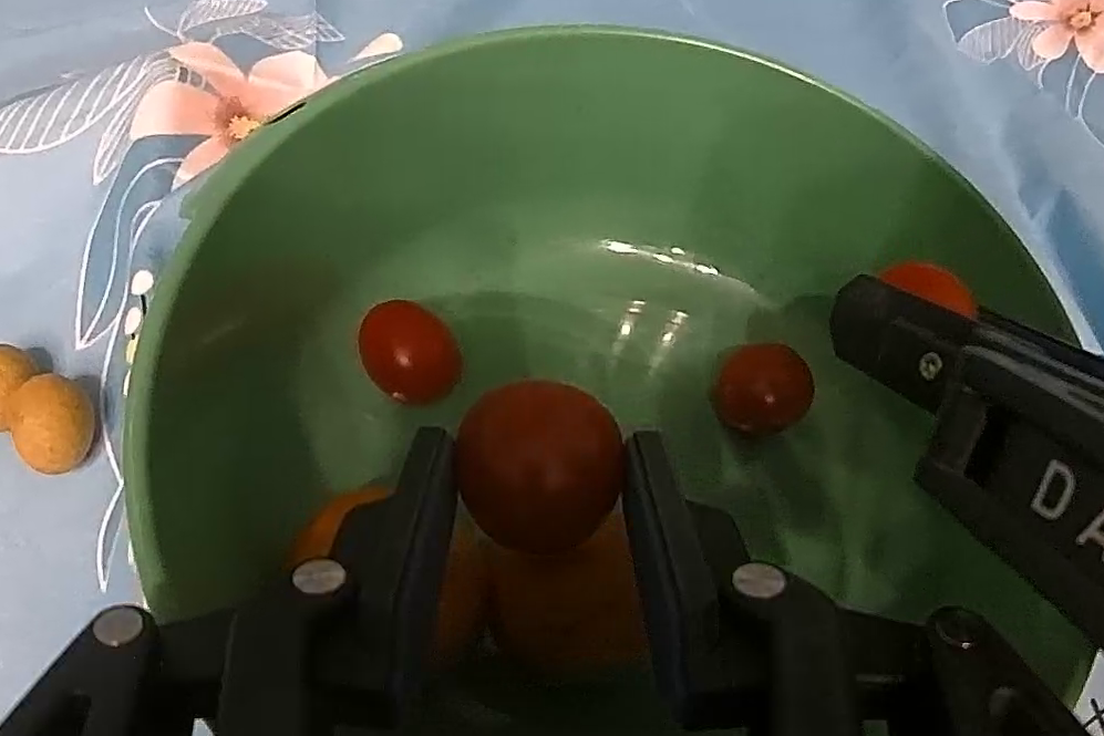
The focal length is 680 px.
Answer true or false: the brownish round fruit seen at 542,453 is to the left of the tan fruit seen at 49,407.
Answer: false
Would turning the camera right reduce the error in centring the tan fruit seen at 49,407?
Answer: no
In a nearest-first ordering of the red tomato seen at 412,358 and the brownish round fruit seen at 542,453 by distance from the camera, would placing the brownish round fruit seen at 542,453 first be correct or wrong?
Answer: correct
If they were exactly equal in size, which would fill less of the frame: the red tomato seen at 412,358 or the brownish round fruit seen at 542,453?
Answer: the red tomato
